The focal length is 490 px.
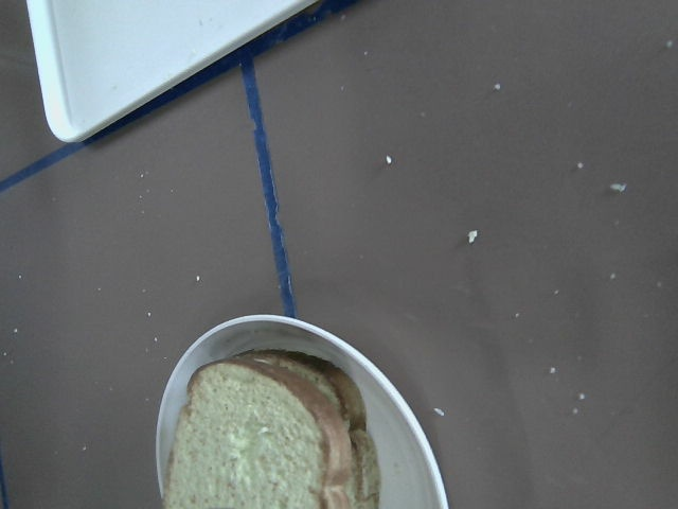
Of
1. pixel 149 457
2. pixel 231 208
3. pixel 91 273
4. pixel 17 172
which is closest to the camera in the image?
pixel 231 208

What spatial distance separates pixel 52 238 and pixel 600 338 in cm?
42.8

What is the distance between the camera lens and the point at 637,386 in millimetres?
209

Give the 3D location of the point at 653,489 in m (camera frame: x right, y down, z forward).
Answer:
(0.134, 0.101, 0.208)

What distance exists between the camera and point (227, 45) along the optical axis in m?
0.304

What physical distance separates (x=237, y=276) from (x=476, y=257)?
0.515 feet

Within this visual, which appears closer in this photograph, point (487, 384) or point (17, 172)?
point (487, 384)

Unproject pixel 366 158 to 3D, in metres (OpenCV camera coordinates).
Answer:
(0.014, -0.052, 0.269)

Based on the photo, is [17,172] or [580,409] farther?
[17,172]

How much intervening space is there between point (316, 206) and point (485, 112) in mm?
107

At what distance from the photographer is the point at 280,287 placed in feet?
0.999

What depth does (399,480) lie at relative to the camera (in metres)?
0.265

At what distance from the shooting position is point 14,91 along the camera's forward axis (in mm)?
454

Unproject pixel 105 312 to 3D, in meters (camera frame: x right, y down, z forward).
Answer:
(-0.190, 0.048, 0.396)

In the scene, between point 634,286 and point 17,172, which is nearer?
point 634,286

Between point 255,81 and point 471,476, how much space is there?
0.257m

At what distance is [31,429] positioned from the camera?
465mm

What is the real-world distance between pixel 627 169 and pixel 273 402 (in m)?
0.195

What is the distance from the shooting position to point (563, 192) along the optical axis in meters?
0.220

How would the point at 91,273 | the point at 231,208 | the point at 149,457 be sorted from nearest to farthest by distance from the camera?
the point at 231,208
the point at 149,457
the point at 91,273

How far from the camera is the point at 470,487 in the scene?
9.78 inches

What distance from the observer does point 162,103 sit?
1.146ft

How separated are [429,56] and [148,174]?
0.727ft
